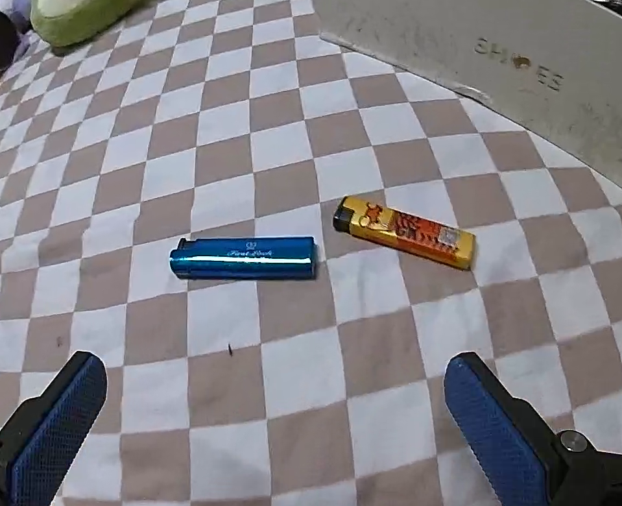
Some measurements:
[INFO] the point at (589, 130) camera depth: 210 mm
[INFO] deeper of the point at (311, 128) and the point at (464, 287): the point at (311, 128)
[INFO] the point at (157, 17)–the point at (464, 287) distance: 418 mm
